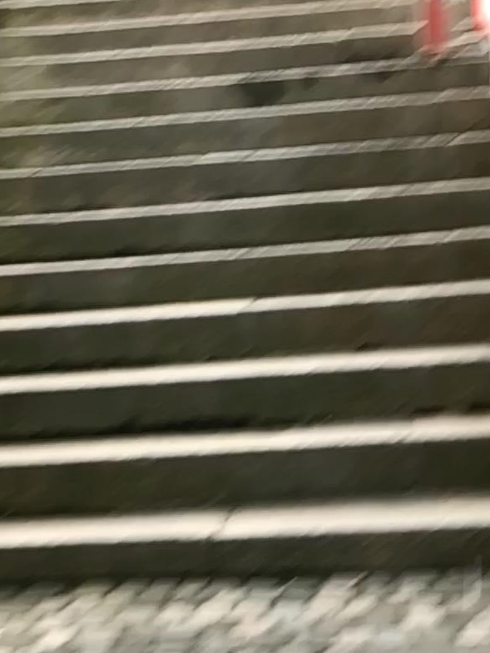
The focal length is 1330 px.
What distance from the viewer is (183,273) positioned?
15.8ft

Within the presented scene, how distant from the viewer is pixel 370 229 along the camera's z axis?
16.3ft

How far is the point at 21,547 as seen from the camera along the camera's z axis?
3659 mm

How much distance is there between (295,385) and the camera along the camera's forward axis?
4182mm

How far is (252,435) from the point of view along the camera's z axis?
13.3ft

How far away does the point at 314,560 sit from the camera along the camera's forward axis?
11.5 feet

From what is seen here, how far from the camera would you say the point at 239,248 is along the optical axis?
16.3ft

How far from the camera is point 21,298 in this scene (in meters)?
4.74

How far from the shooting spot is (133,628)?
3.20 metres
